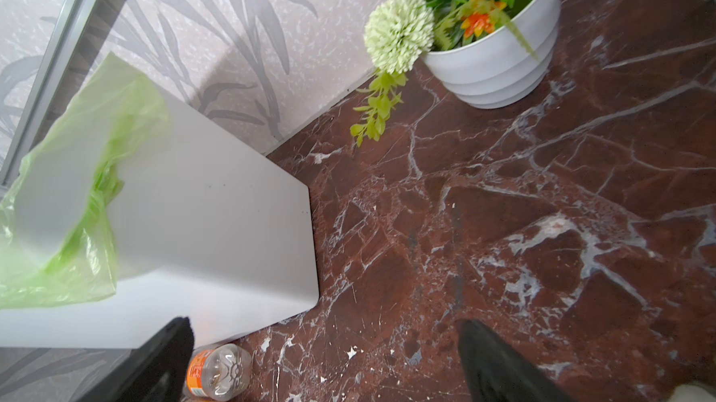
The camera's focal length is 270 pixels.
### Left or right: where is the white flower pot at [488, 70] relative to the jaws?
Right.

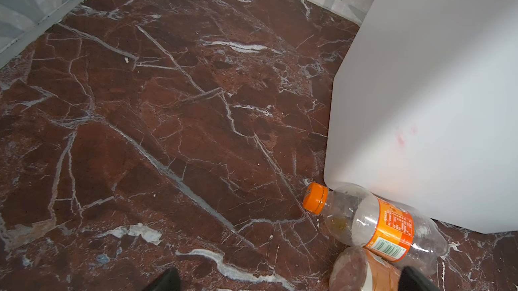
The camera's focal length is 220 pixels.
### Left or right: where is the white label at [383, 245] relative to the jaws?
Right.

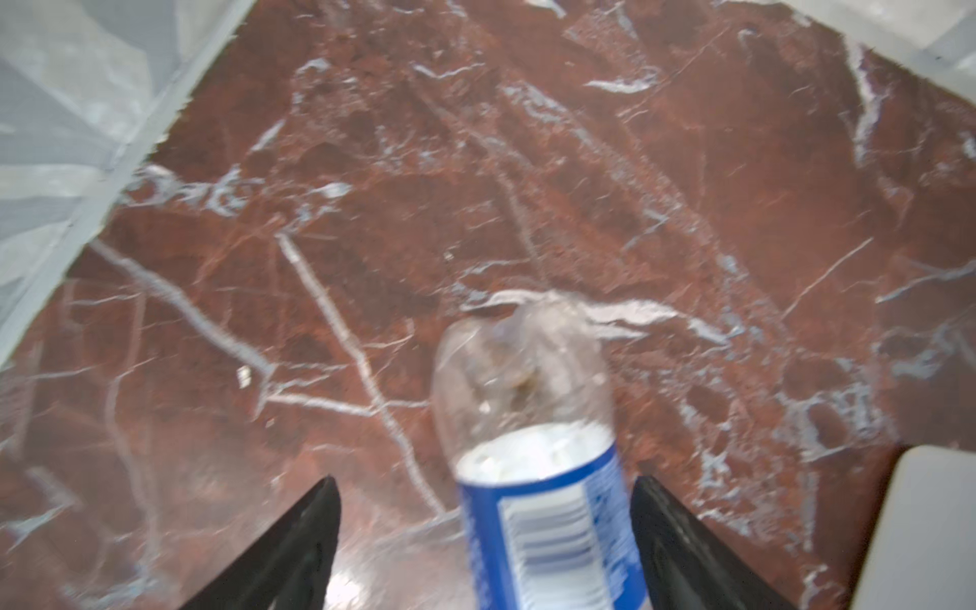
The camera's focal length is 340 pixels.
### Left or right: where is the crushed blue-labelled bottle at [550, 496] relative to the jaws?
Right.

